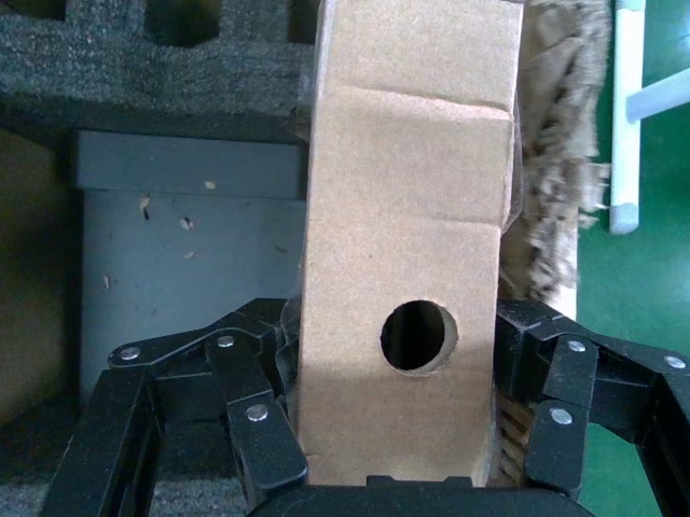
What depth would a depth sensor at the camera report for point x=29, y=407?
approx. 35.2 centimetres
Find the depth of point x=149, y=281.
approx. 36.9 centimetres
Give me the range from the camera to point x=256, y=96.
approx. 28.2 centimetres
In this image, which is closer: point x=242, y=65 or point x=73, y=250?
point x=242, y=65
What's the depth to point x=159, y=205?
approx. 36.4 centimetres
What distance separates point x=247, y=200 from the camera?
approx. 36.8 centimetres
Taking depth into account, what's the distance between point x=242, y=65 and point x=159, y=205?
approx. 13.8 centimetres
